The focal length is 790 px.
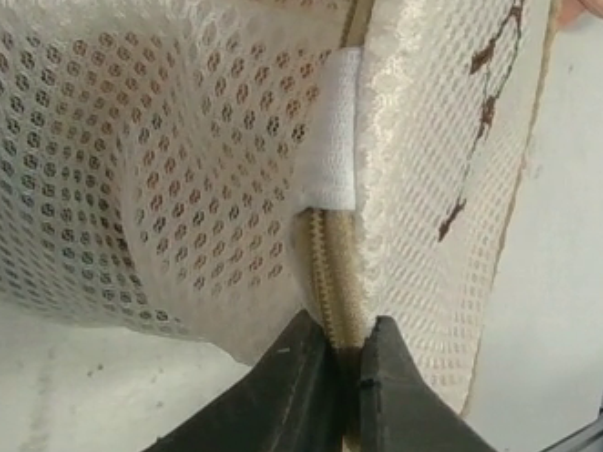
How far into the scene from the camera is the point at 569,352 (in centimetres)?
59.4

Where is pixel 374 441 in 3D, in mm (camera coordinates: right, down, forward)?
(8, 23, 84)

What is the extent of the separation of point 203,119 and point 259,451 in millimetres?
78

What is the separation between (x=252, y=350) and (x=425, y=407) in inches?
2.66

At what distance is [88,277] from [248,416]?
0.342 ft

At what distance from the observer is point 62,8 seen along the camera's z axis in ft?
0.49

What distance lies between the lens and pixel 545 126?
0.48 meters

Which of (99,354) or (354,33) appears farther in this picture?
(99,354)

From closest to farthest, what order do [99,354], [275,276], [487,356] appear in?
[275,276]
[99,354]
[487,356]

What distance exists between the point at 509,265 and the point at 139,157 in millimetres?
360

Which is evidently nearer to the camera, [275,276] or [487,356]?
[275,276]

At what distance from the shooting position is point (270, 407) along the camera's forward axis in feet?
0.31

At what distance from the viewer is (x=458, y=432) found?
8.6 cm

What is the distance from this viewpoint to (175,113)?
0.15 metres

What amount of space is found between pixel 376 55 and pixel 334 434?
0.06 m

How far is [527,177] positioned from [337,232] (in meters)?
0.38

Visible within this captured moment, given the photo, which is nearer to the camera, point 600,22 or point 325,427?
point 325,427

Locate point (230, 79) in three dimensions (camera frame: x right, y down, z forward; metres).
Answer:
(-0.012, -0.026, 0.140)

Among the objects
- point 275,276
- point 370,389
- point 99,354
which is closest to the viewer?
point 370,389

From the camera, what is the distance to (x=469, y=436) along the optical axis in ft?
0.28

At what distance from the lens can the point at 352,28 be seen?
0.399 feet

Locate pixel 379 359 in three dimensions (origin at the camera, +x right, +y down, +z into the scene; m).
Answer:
(0.012, 0.019, 0.113)

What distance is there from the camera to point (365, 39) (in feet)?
0.39
